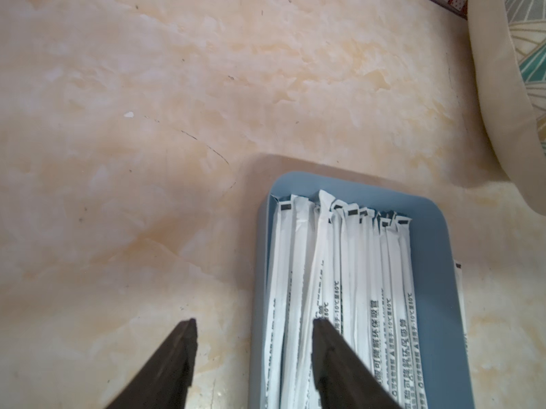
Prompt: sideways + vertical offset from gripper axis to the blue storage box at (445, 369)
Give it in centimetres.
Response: right 16.9 cm, then down 12.4 cm

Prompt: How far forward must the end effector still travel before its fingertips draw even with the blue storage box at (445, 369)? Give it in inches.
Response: 2.1 in

